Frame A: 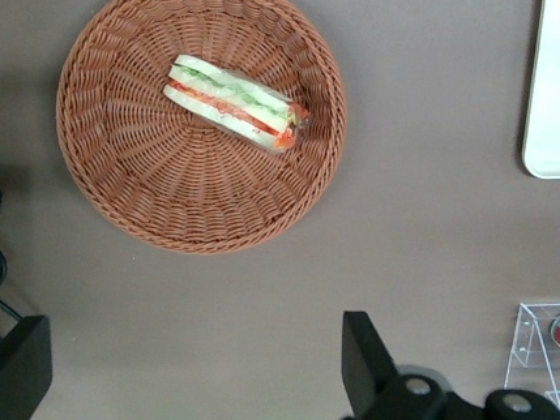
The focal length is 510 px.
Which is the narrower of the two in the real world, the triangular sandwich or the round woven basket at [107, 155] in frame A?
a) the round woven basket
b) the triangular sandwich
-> b
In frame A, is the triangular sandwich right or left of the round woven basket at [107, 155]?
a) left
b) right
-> b
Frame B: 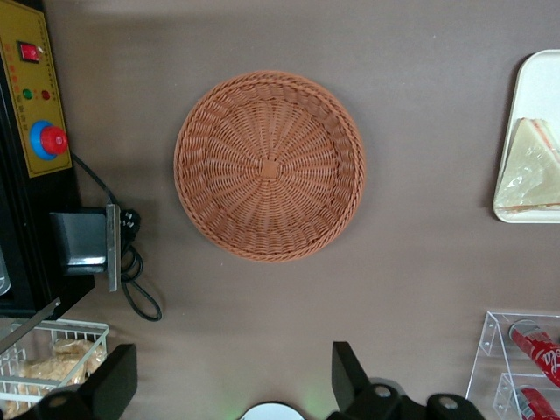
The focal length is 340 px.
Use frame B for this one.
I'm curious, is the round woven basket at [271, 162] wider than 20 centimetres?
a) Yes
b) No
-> a
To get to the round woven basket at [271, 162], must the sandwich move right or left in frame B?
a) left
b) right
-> a
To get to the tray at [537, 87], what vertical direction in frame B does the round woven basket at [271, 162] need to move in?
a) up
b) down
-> a
